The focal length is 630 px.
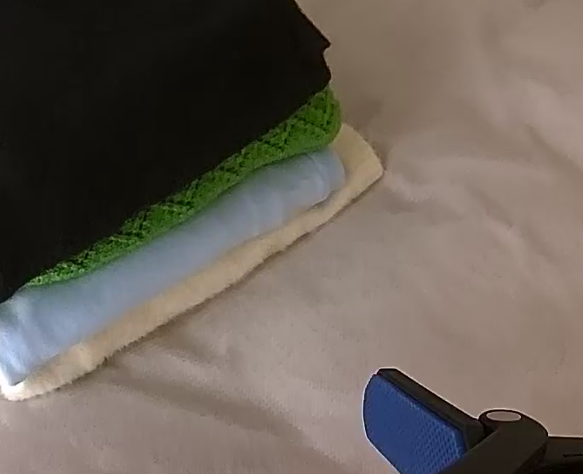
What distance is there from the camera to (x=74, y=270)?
1.159 feet

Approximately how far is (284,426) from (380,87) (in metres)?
0.28

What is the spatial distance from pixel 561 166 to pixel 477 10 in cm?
18.9

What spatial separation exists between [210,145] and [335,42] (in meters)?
0.23

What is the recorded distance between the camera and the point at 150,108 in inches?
13.47

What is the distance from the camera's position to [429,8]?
0.56 m

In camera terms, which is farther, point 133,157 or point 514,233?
point 514,233

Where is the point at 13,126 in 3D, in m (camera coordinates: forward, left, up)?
(0.326, 0.153, 0.063)

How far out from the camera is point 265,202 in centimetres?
41.6

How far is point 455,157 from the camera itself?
0.47 m

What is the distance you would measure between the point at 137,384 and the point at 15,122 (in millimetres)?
188

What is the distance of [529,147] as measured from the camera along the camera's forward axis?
458mm

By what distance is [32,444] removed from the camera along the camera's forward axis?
37.2 centimetres

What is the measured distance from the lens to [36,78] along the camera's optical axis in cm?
34.1

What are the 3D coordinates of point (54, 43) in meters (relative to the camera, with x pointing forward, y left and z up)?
(0.356, 0.142, 0.120)

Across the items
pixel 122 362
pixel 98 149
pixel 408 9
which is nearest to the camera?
pixel 98 149

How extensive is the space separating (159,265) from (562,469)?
0.33 meters

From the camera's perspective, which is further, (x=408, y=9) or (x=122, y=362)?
(x=408, y=9)

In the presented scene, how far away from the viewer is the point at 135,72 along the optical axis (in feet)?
1.13

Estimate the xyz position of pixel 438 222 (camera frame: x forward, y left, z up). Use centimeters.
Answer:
(44.5, -10.5, 1.0)

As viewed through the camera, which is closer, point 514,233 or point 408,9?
point 514,233

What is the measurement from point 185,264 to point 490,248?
0.687ft

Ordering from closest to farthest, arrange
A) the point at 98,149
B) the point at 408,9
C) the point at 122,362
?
1. the point at 98,149
2. the point at 122,362
3. the point at 408,9
